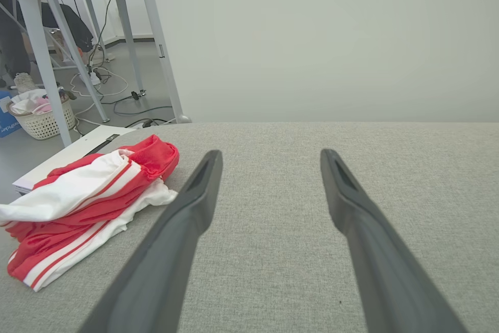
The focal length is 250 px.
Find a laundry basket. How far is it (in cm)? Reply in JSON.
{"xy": [42, 119], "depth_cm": 110.3}
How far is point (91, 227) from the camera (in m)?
0.263
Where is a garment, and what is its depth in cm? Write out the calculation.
Position in the image: (83, 205)
Edges: (18, 246), (178, 156)
Apparent span = sqrt((178 - 18)**2 + (246 - 156)**2) = 184 px
True span ~ 18.1 cm
Distance = focal length * true span / apparent span = 250 * 18.1 / 184 = 24.6 cm
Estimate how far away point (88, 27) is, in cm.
224.0
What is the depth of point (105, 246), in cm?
26.1
